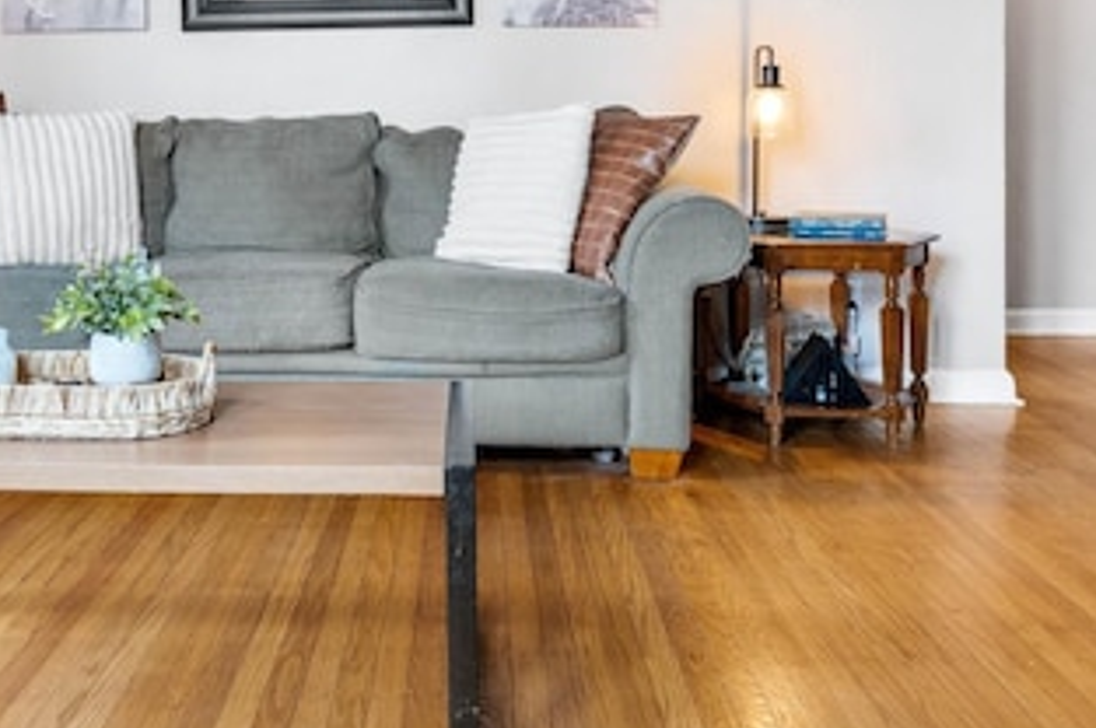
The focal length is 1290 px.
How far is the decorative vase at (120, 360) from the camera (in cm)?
186.4
